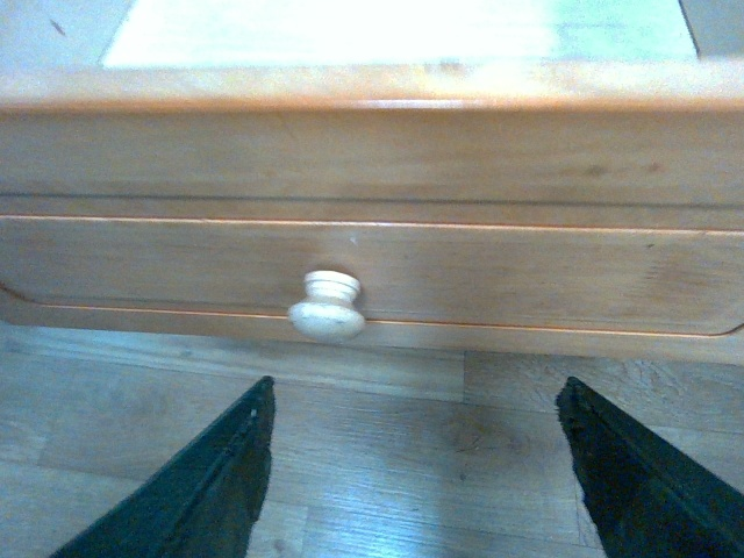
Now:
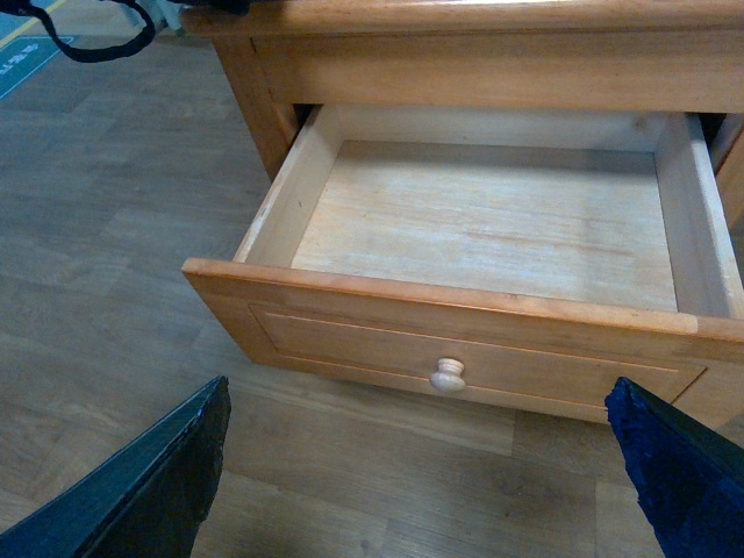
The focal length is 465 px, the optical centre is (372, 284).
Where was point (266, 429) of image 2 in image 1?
[136, 408]
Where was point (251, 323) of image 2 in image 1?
out of view
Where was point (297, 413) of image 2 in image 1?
[177, 380]
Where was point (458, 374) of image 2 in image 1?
[348, 302]
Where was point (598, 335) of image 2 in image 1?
[680, 152]
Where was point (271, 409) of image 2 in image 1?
[141, 380]
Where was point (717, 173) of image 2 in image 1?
out of view
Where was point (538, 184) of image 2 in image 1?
out of view
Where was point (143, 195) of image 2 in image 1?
out of view
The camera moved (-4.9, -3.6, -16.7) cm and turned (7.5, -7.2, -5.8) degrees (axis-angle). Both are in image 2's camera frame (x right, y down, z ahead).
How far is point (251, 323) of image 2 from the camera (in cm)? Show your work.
Same point in image 1: out of view, so can't triangulate
Depth by eye ≈ 34.8 cm
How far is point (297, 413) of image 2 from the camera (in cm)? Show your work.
Same point in image 1: (177, 380)
Lens distortion: small
Without the rotation = (177, 380) rotated by (-7.5, 7.2, 5.8) degrees = (226, 422)
Shift in x = 226 - 297 = -71 px
Pixels from centre = 226 - 372 = -146 px
Depth = (focal length · move right - pixels from centre · move ahead) / shift = (465 · (-4.9) - (-146) · (-16.7)) / (-71) = (-2278.5 - 2438.2) / (-71) = -4716.7 / (-71) = 66.4 cm
